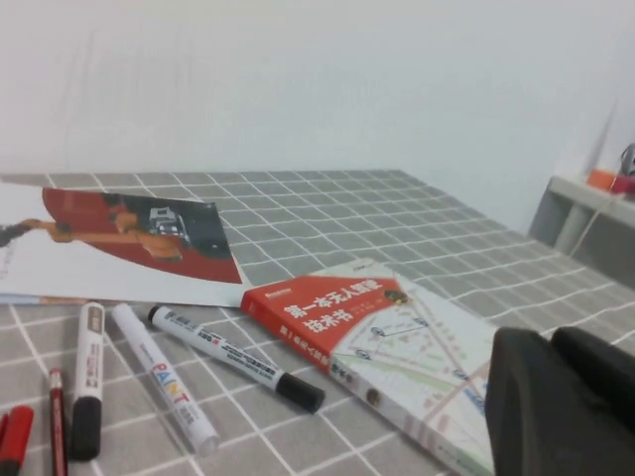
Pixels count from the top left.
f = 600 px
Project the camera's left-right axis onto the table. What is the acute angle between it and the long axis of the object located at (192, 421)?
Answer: 53 deg
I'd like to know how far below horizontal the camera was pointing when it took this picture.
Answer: 22 deg
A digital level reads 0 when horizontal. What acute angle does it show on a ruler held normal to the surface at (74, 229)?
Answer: 90 deg
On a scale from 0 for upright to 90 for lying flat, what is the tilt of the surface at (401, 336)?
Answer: 89 deg
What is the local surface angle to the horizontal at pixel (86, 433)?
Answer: 8 deg
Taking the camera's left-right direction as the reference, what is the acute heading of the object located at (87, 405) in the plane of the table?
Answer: 72 deg
